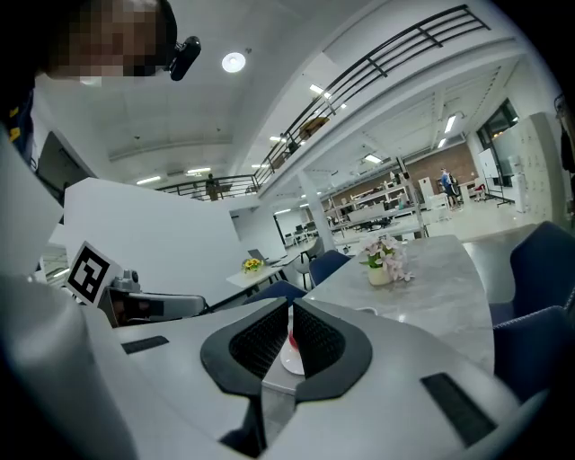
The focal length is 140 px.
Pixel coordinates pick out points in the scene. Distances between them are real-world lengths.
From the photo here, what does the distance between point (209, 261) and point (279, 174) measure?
293.1 cm

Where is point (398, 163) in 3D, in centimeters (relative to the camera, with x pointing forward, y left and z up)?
(168.7, -175.8, 113.2)

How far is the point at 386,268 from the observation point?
42.4 cm

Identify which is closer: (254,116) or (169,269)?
(169,269)

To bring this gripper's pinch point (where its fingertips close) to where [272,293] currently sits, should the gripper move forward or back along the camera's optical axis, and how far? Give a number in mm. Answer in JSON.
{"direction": "forward", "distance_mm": 590}

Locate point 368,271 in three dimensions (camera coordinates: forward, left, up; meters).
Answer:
(0.518, -0.339, -0.163)

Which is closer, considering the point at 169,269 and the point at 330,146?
the point at 169,269

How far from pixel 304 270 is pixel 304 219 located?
183.77 inches

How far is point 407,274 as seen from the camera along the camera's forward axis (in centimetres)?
42.6

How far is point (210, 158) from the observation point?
4681mm

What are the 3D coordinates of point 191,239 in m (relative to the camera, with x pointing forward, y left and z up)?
(2.163, 1.759, -0.107)

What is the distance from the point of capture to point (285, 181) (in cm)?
381.4

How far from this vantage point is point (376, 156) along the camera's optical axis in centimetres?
337.8

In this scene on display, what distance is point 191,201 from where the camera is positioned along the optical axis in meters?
2.359

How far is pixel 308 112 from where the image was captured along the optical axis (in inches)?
106.62

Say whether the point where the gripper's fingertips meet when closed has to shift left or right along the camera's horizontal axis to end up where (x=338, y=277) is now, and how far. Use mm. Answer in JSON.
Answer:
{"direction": "right", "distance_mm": 277}

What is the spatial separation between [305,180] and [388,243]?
310.7 cm

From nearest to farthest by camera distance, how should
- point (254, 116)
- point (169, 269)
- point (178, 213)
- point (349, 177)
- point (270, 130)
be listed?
point (169, 269) < point (178, 213) < point (349, 177) < point (254, 116) < point (270, 130)

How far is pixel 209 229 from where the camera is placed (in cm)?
252.5

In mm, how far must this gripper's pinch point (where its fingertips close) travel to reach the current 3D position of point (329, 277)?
711

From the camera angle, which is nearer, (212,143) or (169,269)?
(169,269)

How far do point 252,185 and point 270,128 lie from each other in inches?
85.16

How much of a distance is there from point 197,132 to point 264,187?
10.058ft

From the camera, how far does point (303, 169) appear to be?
3.214m

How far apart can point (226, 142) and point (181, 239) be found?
4211mm

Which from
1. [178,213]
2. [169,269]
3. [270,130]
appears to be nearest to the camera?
[169,269]

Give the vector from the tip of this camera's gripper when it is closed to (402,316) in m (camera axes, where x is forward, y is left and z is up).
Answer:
(0.174, -0.330, -0.183)
